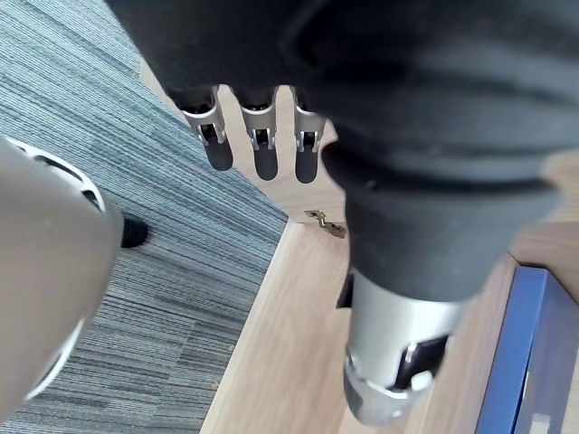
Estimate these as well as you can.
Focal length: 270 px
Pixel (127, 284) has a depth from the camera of 21.1 in.
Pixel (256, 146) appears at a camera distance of 6.1 in.
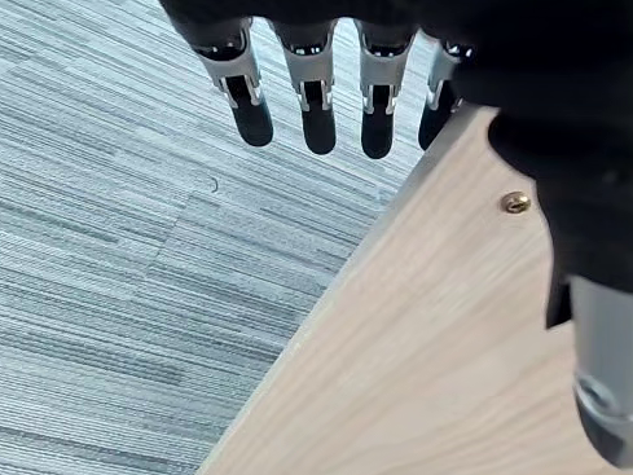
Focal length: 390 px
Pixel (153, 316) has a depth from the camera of 29.0 in.
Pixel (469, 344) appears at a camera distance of 7.3 in.
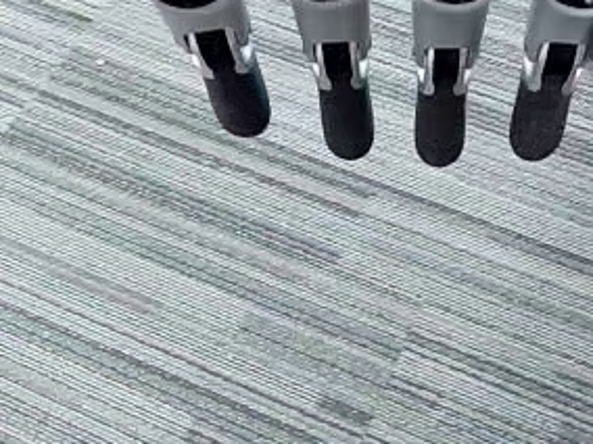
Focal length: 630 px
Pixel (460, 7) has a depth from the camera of 4.9 in.
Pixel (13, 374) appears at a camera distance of 24.0 in.
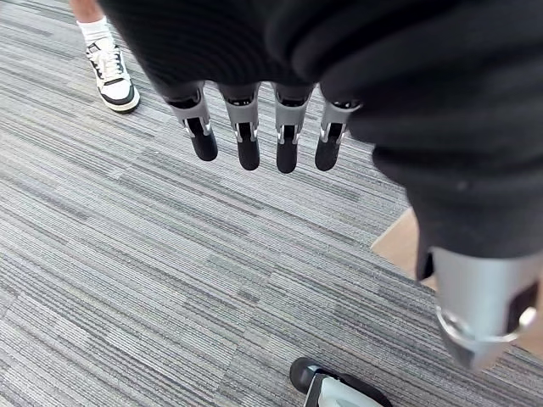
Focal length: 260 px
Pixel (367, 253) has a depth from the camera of 23.6 in.
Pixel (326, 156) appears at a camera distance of 7.2 in.
